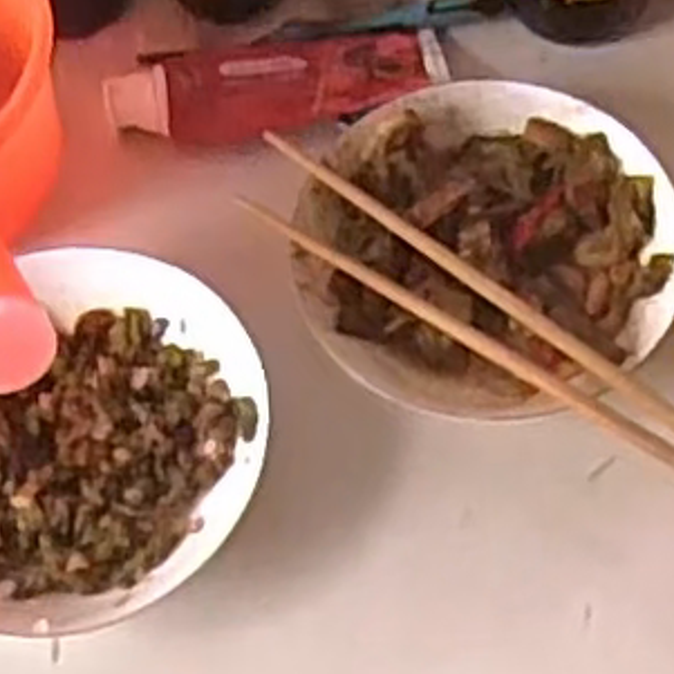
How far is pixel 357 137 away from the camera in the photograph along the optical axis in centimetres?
62.8

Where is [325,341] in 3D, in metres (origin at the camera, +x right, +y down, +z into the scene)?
(-0.005, 0.002, 0.595)

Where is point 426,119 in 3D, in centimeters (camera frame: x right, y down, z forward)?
(4.2, -10.3, 64.1)

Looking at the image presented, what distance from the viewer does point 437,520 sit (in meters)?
0.584

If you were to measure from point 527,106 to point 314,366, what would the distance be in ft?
0.540

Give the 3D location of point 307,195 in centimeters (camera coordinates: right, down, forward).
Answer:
(-1.3, -6.5, 62.2)

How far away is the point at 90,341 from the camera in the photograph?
61.0cm

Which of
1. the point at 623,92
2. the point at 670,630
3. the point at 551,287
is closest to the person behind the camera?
the point at 670,630

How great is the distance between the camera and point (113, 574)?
1.830 ft

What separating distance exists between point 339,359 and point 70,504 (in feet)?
0.422

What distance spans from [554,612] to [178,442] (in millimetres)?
173

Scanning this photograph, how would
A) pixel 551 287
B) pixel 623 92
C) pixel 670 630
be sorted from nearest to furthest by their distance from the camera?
pixel 670 630
pixel 551 287
pixel 623 92

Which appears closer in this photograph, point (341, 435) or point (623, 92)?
point (341, 435)

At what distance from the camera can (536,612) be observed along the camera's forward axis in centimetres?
56.3

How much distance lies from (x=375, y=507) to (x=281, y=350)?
79mm

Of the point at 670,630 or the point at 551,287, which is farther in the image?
the point at 551,287

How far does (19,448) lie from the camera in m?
0.582

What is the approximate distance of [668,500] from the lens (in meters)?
0.566

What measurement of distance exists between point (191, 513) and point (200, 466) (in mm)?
21

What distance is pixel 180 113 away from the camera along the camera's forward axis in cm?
65.8

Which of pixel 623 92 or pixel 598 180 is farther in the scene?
pixel 623 92

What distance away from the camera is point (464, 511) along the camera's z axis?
58.3cm

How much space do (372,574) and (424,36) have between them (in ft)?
0.902
